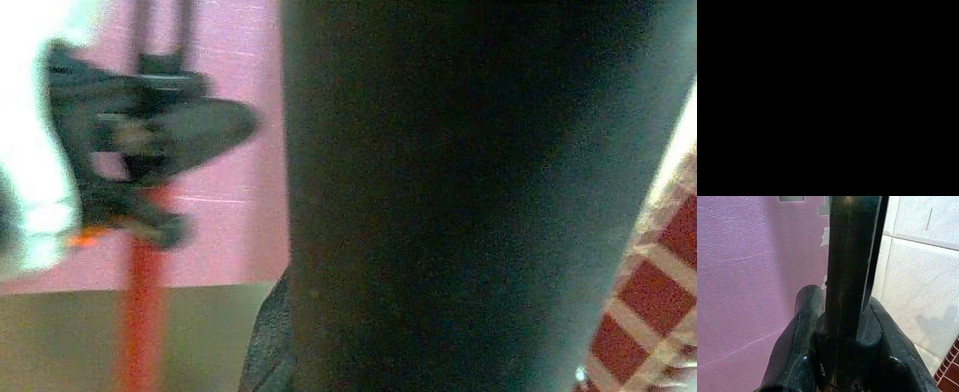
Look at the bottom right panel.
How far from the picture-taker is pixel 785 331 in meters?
0.067

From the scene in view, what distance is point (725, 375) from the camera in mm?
352

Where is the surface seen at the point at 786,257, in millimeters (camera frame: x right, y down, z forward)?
(-82, -73, 340)

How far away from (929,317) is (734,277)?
0.392 meters

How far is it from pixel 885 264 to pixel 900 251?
4.7cm

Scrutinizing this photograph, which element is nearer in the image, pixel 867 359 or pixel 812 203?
pixel 867 359

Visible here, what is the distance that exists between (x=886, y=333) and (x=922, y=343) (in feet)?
1.369

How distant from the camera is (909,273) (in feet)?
1.205

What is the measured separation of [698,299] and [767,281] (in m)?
0.112

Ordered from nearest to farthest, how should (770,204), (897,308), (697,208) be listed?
(697,208) → (770,204) → (897,308)

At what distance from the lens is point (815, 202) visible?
1.103 feet

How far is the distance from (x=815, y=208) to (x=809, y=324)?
12.99 inches

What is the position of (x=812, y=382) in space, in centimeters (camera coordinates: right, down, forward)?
(-0.5, 3.1, 5.9)

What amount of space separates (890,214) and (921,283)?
15.5 cm

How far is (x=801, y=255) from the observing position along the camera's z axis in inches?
14.29

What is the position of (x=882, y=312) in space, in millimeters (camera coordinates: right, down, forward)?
(23, 8, 72)

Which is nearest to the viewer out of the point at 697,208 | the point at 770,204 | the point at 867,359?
the point at 867,359

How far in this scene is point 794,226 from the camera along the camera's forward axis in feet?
1.073

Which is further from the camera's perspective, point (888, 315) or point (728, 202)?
point (728, 202)

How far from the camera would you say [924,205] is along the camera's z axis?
29.6 centimetres

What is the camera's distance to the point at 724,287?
11.16 inches

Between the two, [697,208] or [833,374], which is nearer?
[833,374]

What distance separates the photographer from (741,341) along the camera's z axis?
34.6 cm
